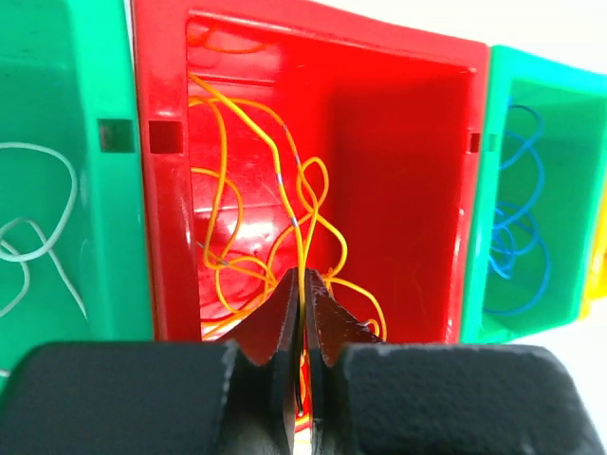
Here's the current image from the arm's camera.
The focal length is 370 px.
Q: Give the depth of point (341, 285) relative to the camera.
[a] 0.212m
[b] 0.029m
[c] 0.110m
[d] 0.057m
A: [a]
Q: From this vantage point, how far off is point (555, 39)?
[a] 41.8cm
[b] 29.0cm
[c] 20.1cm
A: [b]
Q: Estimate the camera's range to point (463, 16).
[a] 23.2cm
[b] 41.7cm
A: [a]
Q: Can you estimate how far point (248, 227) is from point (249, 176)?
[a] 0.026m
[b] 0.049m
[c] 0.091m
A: [a]
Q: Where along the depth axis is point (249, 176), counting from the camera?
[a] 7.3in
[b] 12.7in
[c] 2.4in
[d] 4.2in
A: [a]
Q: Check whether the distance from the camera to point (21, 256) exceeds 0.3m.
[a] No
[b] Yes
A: [a]
